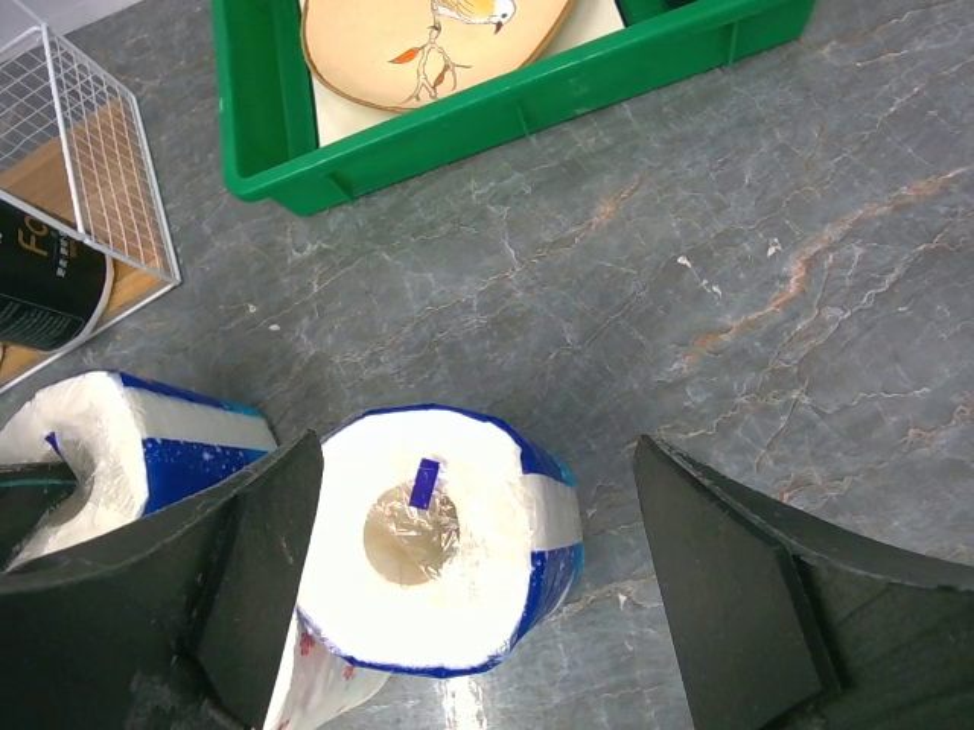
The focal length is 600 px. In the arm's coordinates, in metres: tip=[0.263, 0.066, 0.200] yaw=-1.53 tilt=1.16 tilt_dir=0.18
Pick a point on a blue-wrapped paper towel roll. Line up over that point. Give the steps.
Blue-wrapped paper towel roll: at (143, 444)
Spot straight below the gripper: (547, 479)
Offset right in the picture ~ -0.184 m
Offset up in the picture ~ 0.020 m
Picture right, in the arm's axes = (cos(yaw), sin(yaw)) = (cos(-1.53), sin(-1.53)) = (0.041, -0.999)
Picture up, in the arm's axes = (-sin(yaw), cos(yaw)) = (0.999, 0.041)
Move = offset right * picture right + offset up * picture up = -0.184 * (0.041, -0.999) + 0.020 * (0.999, 0.041) = (0.012, 0.185) m
Goal = tip + move = (0.263, 0.066) + (0.012, 0.185) = (0.275, 0.251) m
Distance to move = sqrt(0.012**2 + 0.185**2) = 0.185 m
Lined up before the move (within 0.02 m)? 0.185 >= 0.02, so no
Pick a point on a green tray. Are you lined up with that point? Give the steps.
Green tray: at (262, 175)
Spot straight below the gripper: (547, 479)
Offset right in the picture ~ -0.173 m
Offset up in the picture ~ 0.188 m
Picture right, in the arm's axes = (cos(yaw), sin(yaw)) = (cos(-1.53), sin(-1.53)) = (0.041, -0.999)
Picture up, in the arm's axes = (-sin(yaw), cos(yaw)) = (0.999, 0.041)
Move = offset right * picture right + offset up * picture up = -0.173 * (0.041, -0.999) + 0.188 * (0.999, 0.041) = (0.181, 0.181) m
Goal = tip + move = (0.263, 0.066) + (0.181, 0.181) = (0.444, 0.247) m
Distance to move = sqrt(0.181**2 + 0.181**2) = 0.256 m
Lined up (within 0.02 m)? 0.256 >= 0.02, so no
